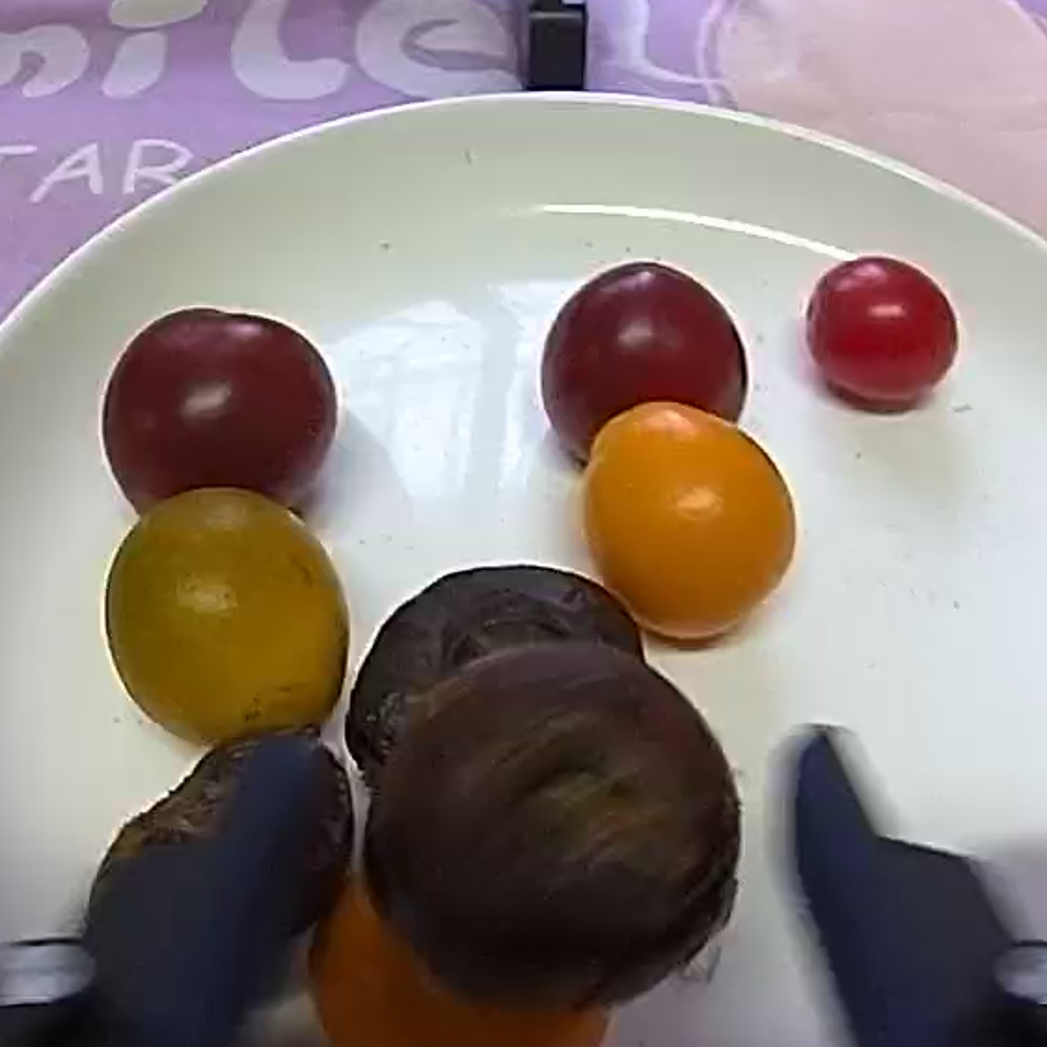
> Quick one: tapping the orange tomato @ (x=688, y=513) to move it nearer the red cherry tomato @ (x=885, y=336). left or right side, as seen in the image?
left
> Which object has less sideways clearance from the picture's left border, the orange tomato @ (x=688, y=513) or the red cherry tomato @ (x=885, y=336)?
the orange tomato
